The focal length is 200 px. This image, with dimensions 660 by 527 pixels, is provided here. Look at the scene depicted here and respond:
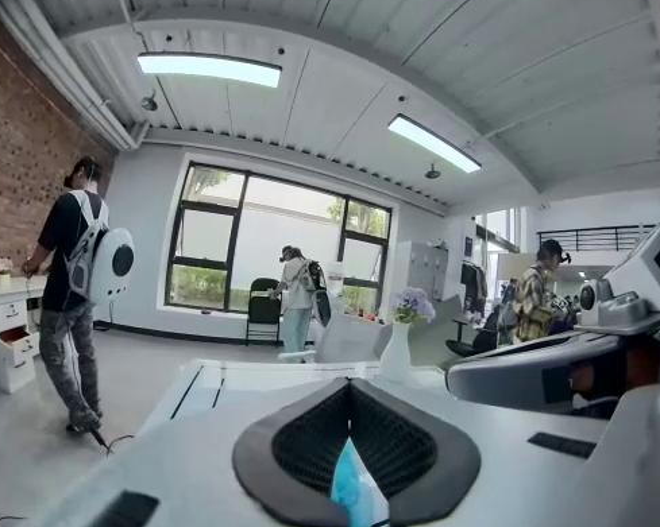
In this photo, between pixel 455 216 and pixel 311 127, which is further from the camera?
pixel 455 216

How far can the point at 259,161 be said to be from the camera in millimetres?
2805

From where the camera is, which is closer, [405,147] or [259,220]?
[405,147]

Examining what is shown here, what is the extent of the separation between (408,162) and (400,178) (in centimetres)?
52.1

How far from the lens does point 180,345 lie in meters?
2.21

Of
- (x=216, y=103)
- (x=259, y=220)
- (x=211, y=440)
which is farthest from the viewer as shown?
(x=259, y=220)

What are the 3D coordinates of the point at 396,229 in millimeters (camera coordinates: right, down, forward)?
(1209, -634, 3619)

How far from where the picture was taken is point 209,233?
283.2 centimetres

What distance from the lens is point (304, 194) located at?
131.91 inches

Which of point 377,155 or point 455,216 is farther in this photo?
point 455,216

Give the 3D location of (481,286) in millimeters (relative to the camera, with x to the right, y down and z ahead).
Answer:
(3151, 450, 3602)

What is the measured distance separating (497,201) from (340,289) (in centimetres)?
301.0

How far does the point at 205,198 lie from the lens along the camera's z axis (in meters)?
2.81

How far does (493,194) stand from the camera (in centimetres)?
278.7

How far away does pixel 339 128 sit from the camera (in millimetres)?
2256

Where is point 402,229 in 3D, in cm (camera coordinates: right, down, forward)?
(134.4, -64.1, 362.7)

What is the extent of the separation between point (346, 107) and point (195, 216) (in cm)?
252.2

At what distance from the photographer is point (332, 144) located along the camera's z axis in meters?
2.62

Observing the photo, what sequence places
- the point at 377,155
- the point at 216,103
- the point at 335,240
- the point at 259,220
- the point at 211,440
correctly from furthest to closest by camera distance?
1. the point at 335,240
2. the point at 259,220
3. the point at 377,155
4. the point at 216,103
5. the point at 211,440

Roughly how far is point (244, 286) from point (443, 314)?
127.13 inches

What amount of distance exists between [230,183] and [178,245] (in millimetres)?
1203

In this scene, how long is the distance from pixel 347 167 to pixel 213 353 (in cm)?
326.3

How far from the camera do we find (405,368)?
1.832 feet
